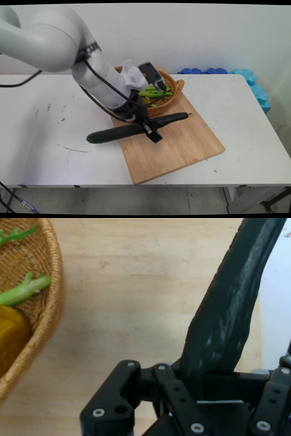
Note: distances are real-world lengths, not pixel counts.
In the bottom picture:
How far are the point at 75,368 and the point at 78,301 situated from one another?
8.1cm

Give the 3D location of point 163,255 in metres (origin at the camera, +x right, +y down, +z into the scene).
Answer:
(0.022, -0.091, 0.351)

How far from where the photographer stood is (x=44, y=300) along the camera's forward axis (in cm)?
33.0

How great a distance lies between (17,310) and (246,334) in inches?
10.55

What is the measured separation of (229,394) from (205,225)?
10.67 inches

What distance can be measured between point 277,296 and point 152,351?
0.175 metres

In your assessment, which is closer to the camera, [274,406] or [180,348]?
[274,406]

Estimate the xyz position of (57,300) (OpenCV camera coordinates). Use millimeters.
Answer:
(-87, -26, 274)

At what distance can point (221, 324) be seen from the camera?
0.151 metres

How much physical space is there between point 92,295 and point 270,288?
0.224 m

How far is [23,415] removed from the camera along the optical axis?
0.314 metres

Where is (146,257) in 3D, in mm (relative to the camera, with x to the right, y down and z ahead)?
(1, -89, 350)

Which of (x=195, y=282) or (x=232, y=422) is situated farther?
(x=195, y=282)

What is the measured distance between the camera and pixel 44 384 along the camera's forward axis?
321mm

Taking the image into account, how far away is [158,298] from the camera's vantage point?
1.113 feet

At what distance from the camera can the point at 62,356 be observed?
1.071ft

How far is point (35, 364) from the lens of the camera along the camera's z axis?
0.325 m

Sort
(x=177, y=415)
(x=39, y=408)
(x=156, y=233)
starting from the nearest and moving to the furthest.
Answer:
(x=177, y=415) → (x=39, y=408) → (x=156, y=233)

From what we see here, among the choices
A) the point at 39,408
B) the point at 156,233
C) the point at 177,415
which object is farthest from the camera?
the point at 156,233

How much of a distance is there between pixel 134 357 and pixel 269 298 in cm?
18.6

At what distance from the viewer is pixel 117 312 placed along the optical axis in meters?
0.336

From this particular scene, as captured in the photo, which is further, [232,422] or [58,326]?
[58,326]

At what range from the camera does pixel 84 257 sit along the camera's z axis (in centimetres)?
35.0
